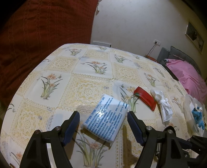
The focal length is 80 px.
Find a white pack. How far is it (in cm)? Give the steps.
Location: (105, 118)
Edges: (94, 108), (121, 126)
Span in pixels = √((121 − 94)² + (126 − 108)²) = 32 px
Actual span ≈ 4.9 cm
Distance = focal length × actual span ÷ span in pixels = 80 × 4.9 ÷ 32 = 12.2 cm
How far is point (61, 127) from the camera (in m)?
0.074
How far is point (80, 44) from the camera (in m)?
0.368
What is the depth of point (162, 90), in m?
0.231
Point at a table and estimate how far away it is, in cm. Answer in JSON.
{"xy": [52, 67], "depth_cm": 19.9}
